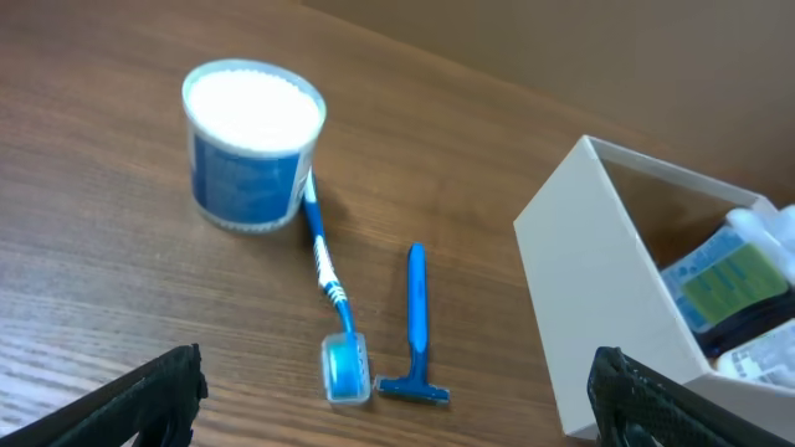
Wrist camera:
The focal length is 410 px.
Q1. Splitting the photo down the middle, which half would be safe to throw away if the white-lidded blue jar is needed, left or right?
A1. right

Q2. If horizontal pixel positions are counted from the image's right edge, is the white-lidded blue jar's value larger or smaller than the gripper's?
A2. larger

